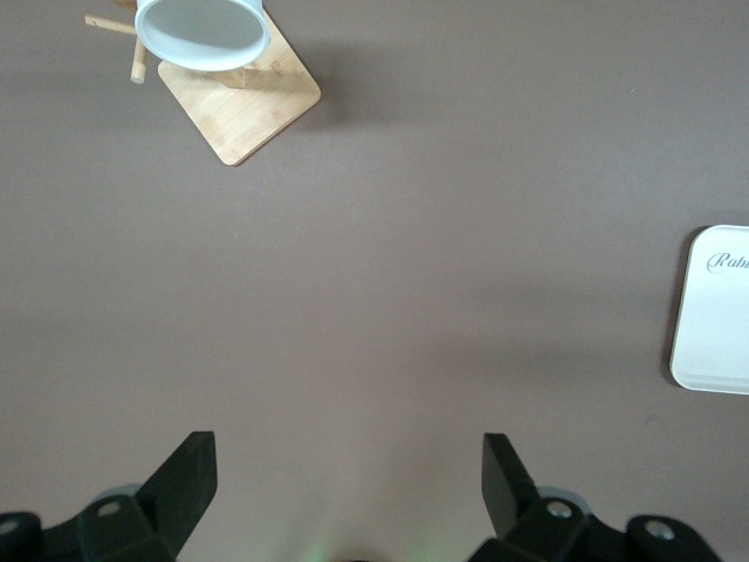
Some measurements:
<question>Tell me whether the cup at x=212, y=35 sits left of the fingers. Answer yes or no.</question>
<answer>yes</answer>
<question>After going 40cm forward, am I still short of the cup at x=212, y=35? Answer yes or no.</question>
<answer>no</answer>
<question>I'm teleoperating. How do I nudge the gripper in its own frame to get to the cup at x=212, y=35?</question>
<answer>left: 12.2cm; up: 24.3cm; forward: 21.5cm</answer>
